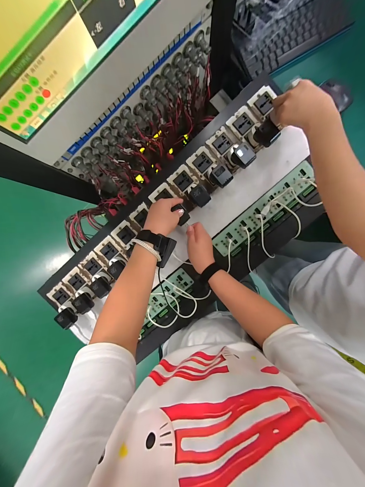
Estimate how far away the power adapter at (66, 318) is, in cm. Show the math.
Edge pixels: (73, 310), (59, 325)
Actual size ≈ 5.8 cm
Size in pixels = √((73 - 59)² + (325 - 310)²) = 21 px
Focal length ≈ 180 px
Depth = focal length · actual size / size in pixels = 180 · 5.8 / 21 = 49.7 cm
